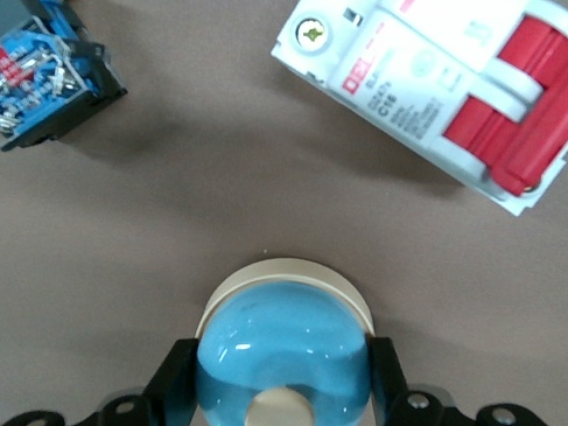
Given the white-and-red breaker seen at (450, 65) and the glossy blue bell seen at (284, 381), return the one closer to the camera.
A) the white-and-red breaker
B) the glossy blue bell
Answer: A) the white-and-red breaker
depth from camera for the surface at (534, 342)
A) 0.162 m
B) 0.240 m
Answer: A) 0.162 m
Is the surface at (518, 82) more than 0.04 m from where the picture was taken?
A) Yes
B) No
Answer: A) Yes
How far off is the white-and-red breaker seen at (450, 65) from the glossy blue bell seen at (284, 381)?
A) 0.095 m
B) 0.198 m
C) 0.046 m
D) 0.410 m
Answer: A) 0.095 m
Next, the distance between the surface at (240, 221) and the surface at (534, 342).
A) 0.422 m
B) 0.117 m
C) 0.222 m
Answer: B) 0.117 m
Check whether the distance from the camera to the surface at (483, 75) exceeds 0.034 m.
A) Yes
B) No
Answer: A) Yes
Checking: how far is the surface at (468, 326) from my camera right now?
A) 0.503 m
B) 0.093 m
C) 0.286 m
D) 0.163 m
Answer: D) 0.163 m
